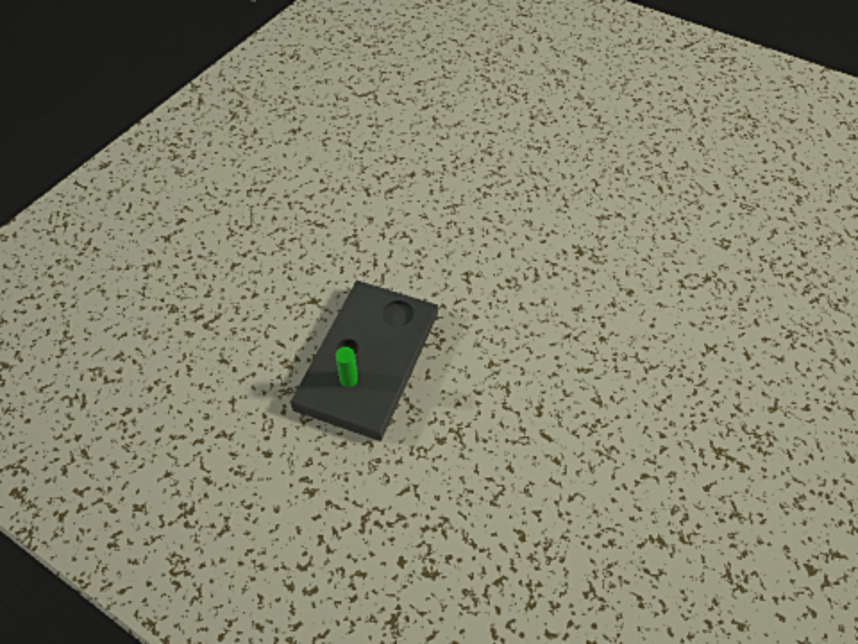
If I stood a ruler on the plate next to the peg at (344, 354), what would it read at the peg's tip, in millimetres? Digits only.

26

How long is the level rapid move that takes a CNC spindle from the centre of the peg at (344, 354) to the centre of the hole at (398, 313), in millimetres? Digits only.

54

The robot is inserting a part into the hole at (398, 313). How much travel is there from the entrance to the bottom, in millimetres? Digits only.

3

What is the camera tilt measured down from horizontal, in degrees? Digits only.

55

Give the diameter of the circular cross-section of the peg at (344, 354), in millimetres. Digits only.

10

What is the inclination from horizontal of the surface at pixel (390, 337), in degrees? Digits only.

1

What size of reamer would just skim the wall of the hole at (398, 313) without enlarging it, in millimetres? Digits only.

19

